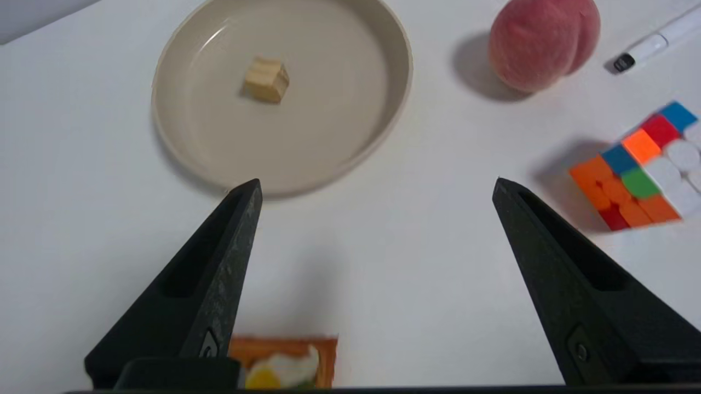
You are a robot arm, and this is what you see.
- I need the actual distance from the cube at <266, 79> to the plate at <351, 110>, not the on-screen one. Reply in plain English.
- Straight-line distance, the cube at <266, 79> to the plate at <351, 110>: 75 millimeters.
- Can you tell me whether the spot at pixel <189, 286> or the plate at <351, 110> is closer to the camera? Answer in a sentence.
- Of the two, the spot at pixel <189, 286> and the plate at <351, 110>, the one nearest the camera is the spot at pixel <189, 286>.
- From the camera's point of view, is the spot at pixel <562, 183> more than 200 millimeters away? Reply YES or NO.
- YES
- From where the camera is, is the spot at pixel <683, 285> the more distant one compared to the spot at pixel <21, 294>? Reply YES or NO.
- NO
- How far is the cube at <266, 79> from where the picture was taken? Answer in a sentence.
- The picture puts the cube at <266, 79> at a depth of 293 millimeters.
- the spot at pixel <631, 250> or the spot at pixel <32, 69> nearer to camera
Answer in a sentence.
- When the spot at pixel <631, 250> and the spot at pixel <32, 69> are compared by distance to the camera, the closer is the spot at pixel <631, 250>.
